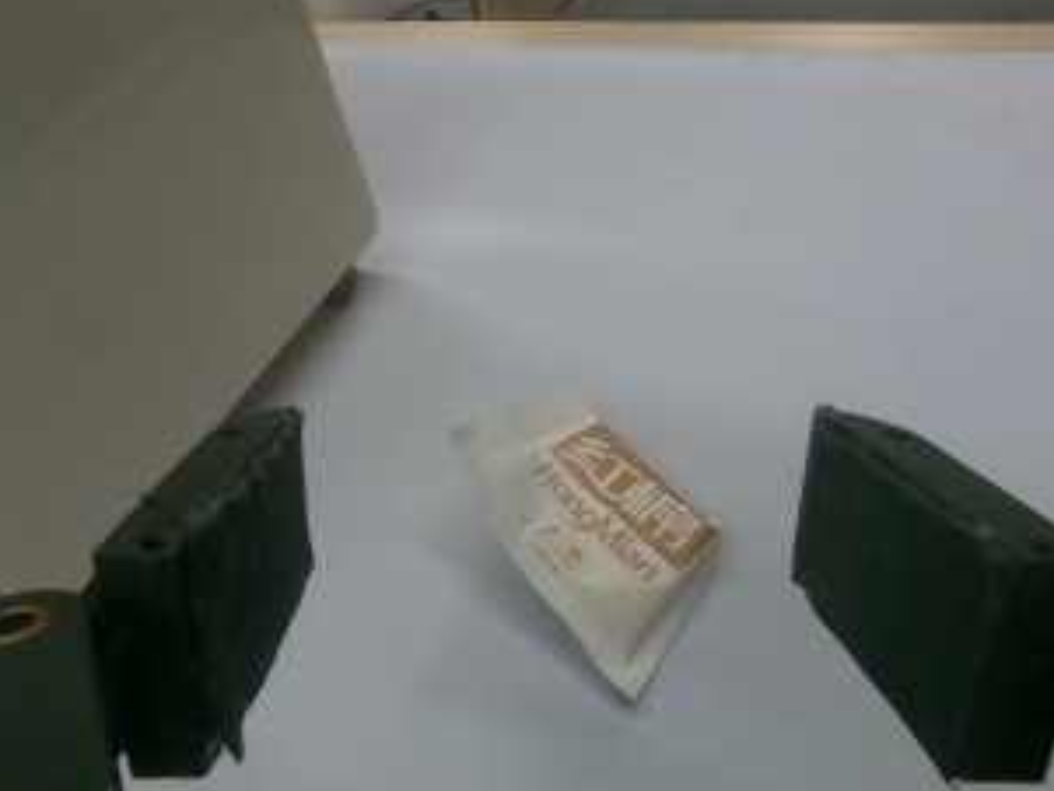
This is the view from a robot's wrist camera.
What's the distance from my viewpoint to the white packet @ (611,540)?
~172 millimeters
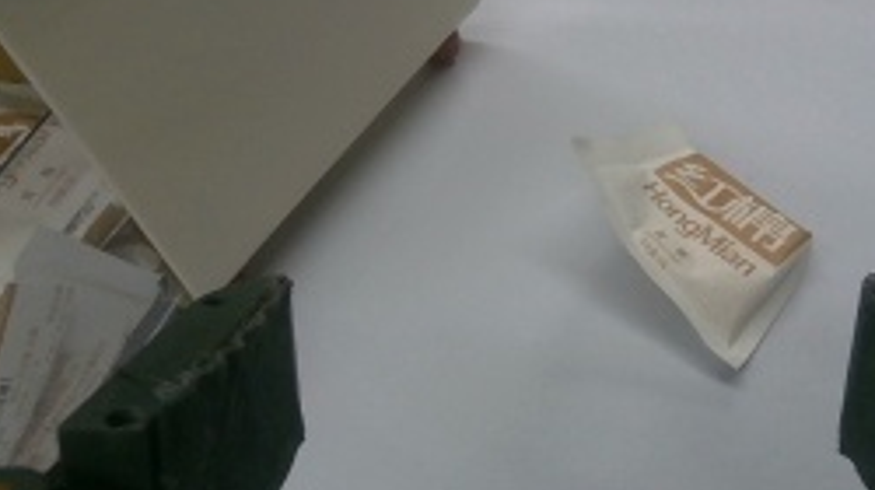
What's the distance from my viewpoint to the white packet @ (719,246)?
~191 millimeters
